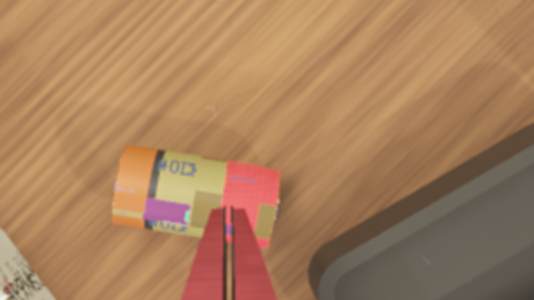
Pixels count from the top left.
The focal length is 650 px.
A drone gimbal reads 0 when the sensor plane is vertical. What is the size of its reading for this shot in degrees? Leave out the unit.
85
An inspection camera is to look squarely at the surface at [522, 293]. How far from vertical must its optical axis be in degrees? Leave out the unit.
0
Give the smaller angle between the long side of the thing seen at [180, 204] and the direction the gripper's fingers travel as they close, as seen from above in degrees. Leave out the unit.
10
